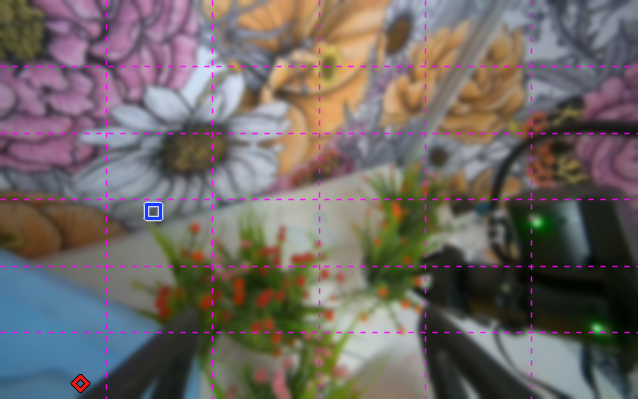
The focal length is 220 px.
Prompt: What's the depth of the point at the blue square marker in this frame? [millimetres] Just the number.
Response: 407

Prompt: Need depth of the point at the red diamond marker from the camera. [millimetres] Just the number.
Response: 142

